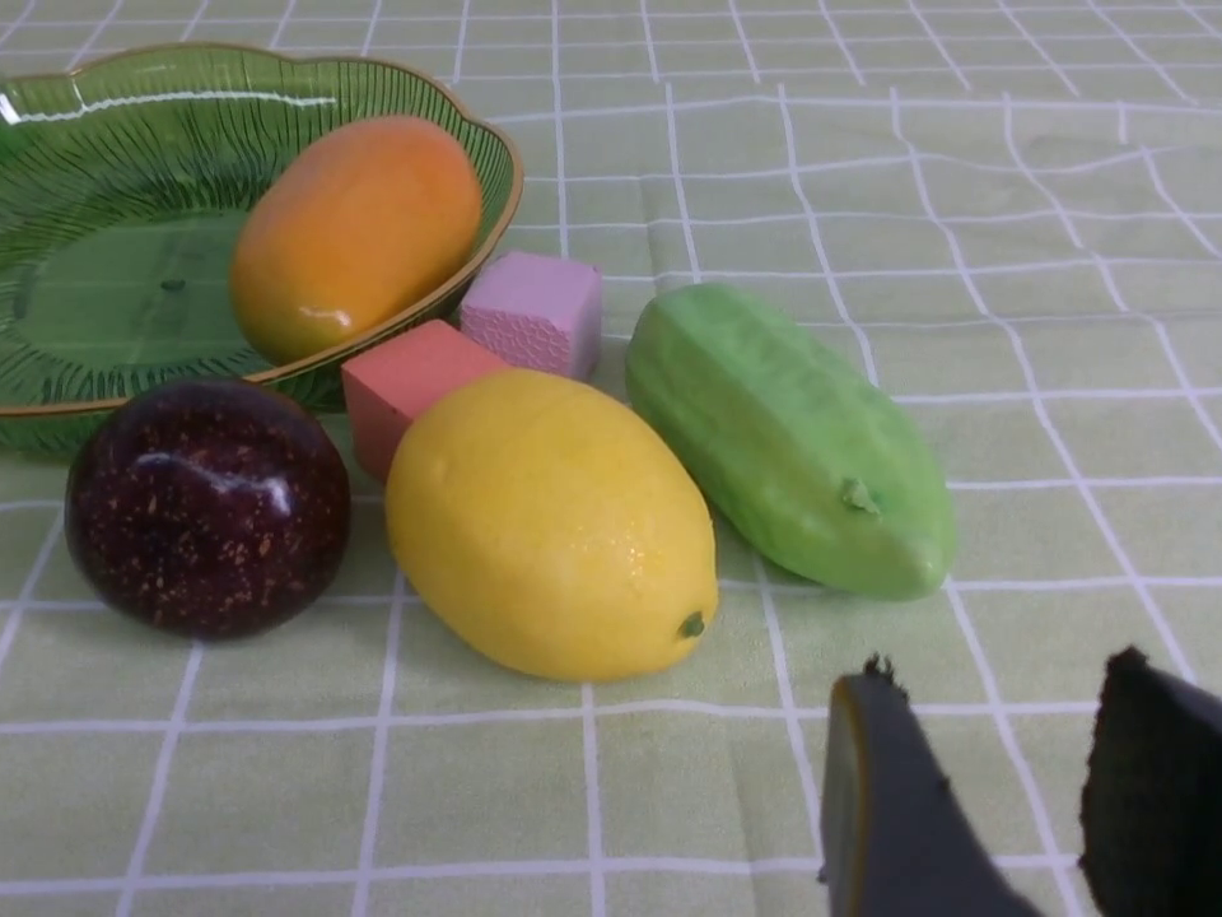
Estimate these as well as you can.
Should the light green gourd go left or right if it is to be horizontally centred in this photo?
left
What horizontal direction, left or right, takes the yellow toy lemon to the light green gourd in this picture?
right
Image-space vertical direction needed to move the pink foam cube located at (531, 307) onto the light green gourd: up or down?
down
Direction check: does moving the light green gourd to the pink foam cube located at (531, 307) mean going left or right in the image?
left
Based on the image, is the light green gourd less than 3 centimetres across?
no
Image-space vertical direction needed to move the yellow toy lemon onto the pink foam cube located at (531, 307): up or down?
up
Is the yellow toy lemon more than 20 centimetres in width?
no
